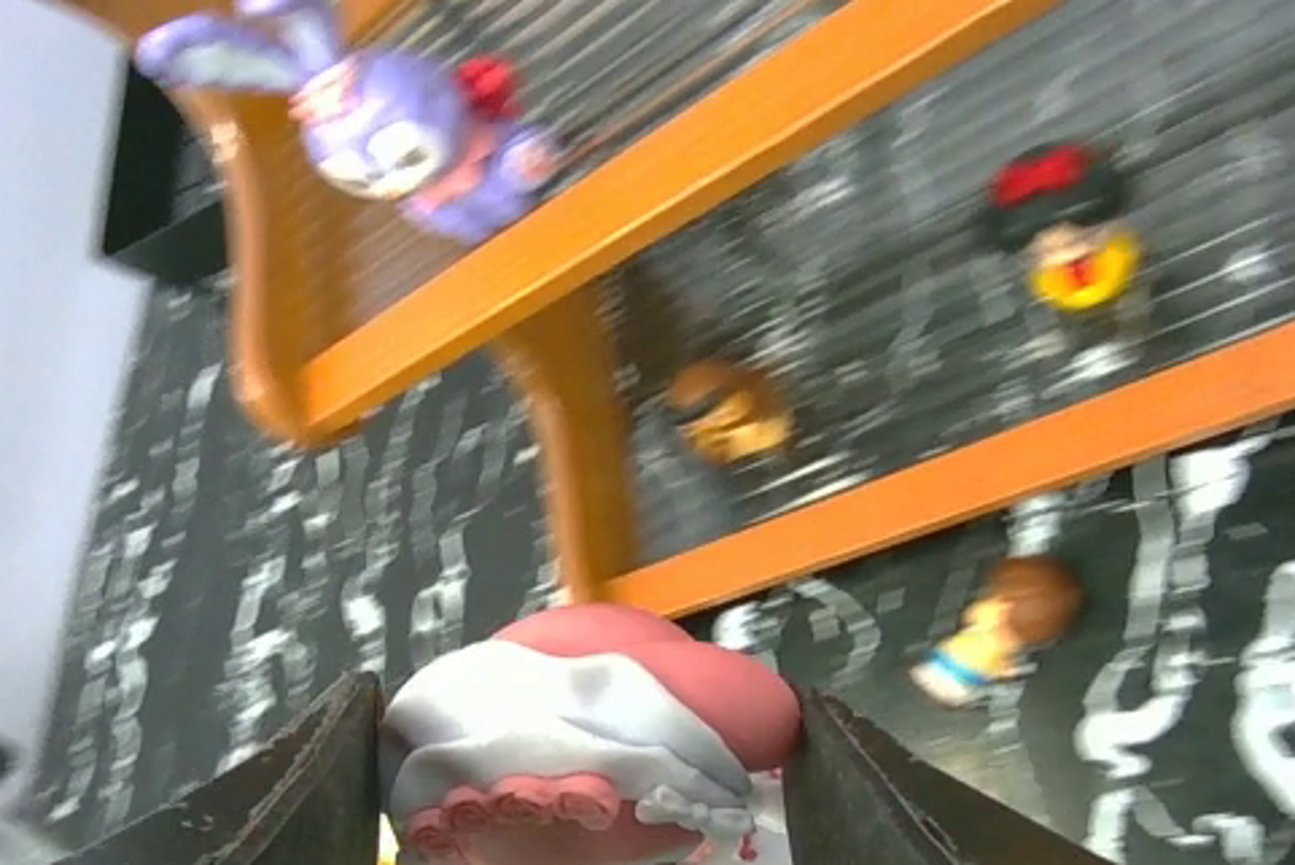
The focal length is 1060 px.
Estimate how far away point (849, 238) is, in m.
0.383
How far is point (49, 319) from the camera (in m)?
0.718
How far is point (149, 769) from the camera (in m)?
0.614
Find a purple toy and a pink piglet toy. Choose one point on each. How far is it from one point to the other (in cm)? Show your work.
Purple toy: pixel (424, 136), depth ≈ 22.8 cm
Pink piglet toy: pixel (593, 750), depth ≈ 12.0 cm
Gap across the image ≈ 12.0 cm
Depth gap = 22.8 - 12.0 = 10.8 cm
Distance = √(gap across the image² + depth gap²) = √(12.0² + 10.8²) = 16.1 cm
